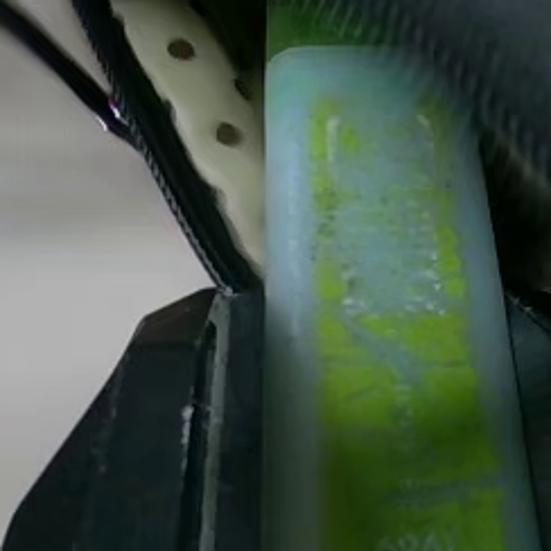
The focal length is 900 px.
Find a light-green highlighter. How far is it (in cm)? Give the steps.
Location: (391, 362)
Edges: (267, 385), (513, 385)
Size in pixels = 513 - 267 = 246 px
Real size ≈ 2.2 cm
Depth = focal length · real size / size in pixels = 900 · 2.2 / 246 = 8.0 cm
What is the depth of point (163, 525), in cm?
6.1
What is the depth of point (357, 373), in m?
0.080
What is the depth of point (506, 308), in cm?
8.6
